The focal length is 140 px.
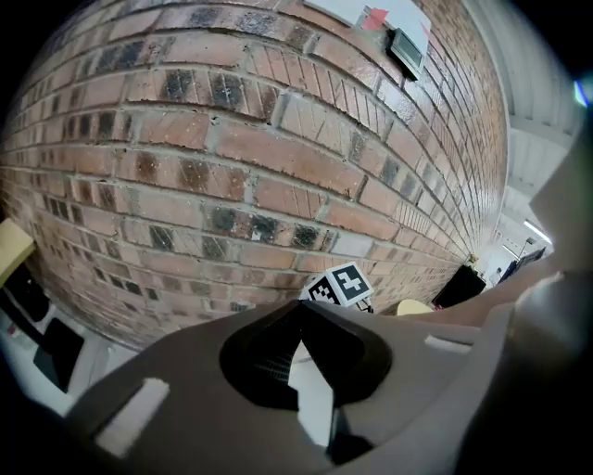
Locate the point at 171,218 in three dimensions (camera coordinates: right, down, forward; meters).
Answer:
(-0.201, -0.028, 0.180)

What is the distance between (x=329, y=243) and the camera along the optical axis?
28.7cm

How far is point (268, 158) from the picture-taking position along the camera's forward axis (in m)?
0.18

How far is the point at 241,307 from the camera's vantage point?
12.93 inches

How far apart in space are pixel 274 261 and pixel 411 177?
0.36 meters

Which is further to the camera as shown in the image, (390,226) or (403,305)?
(403,305)

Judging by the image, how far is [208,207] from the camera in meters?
0.19

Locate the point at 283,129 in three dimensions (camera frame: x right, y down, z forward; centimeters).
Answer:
(-1.8, -14.4, 16.2)

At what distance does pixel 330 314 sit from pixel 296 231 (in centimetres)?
18.4

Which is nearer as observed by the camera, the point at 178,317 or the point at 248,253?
the point at 248,253

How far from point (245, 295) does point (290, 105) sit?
0.37 m

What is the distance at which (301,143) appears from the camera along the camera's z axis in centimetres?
17.8

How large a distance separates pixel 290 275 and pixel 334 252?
0.11m

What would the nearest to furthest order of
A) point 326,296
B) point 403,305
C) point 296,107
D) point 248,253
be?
point 296,107 → point 326,296 → point 248,253 → point 403,305

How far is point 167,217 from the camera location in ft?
0.58

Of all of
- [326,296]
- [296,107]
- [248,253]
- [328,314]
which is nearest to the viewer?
[328,314]

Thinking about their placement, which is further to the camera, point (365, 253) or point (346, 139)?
point (365, 253)

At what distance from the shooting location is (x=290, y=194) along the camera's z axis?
214 millimetres

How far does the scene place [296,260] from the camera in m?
0.29

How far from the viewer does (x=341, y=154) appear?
0.20 m

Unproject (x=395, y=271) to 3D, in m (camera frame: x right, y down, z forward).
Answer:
(0.363, 0.132, 0.448)

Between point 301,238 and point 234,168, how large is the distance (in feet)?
0.54

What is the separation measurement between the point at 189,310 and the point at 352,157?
50.7cm
